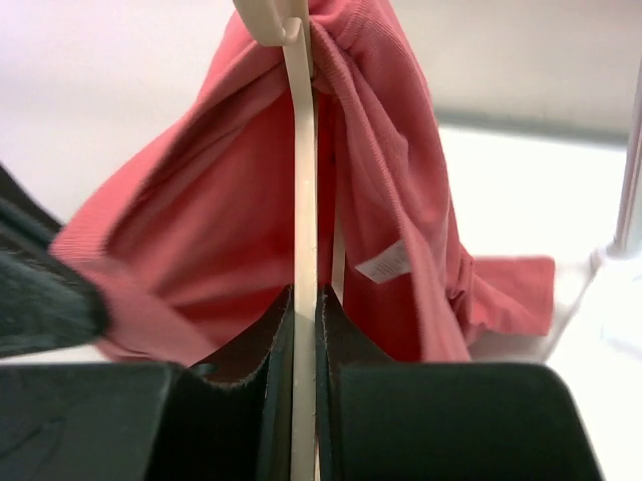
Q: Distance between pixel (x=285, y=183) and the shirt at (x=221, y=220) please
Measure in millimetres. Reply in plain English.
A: Pixel (x=285, y=183) and the shirt at (x=221, y=220) sit about 28 mm from each other.
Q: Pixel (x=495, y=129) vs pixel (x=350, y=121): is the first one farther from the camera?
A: yes
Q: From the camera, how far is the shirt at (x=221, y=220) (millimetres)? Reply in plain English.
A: The z-distance from the camera to the shirt at (x=221, y=220) is 145 mm.
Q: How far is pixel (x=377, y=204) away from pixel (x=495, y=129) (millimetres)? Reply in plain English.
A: The segment joining pixel (x=377, y=204) and pixel (x=495, y=129) has a length of 647 mm.
